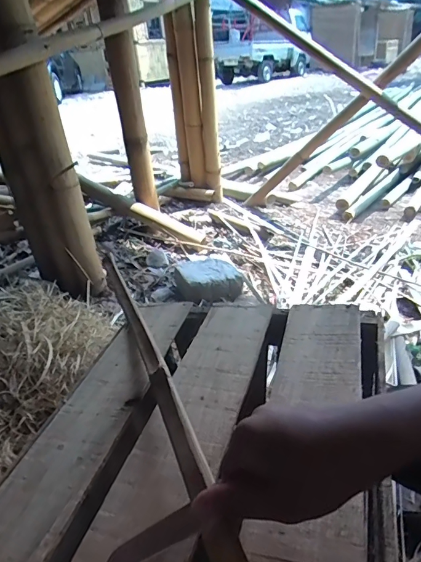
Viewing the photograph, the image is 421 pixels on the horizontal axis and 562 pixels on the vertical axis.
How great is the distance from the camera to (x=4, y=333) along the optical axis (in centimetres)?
107.7

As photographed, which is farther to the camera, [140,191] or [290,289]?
[140,191]

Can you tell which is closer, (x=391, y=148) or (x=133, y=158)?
(x=133, y=158)

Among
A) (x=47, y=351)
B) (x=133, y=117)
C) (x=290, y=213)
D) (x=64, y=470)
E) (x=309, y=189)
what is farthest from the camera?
(x=309, y=189)

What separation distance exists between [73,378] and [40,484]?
0.516m

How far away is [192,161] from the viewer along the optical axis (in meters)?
2.148

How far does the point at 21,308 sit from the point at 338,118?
55.06 inches

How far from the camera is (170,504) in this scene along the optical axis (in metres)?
0.344

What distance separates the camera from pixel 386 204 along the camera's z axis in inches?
81.37

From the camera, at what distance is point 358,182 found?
238.5 cm

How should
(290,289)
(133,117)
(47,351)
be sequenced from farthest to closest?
(133,117) → (290,289) → (47,351)

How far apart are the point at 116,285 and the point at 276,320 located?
31.3 cm

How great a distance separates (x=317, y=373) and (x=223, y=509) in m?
0.218

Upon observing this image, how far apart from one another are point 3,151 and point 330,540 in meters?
1.321

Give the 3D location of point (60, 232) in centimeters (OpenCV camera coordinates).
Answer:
(-48.5, -15.8, 130.4)

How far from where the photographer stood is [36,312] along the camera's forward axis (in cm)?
111.6

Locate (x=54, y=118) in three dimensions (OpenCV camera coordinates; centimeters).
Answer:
(-44.8, -46.8, 115.8)

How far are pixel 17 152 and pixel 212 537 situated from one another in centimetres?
125.1

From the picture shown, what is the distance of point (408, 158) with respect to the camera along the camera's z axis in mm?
2247

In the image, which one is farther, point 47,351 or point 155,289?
point 155,289

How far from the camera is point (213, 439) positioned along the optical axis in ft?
1.306

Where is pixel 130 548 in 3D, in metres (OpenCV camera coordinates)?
(-0.055, 0.182, 0.275)

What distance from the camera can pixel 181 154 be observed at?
2.153 m
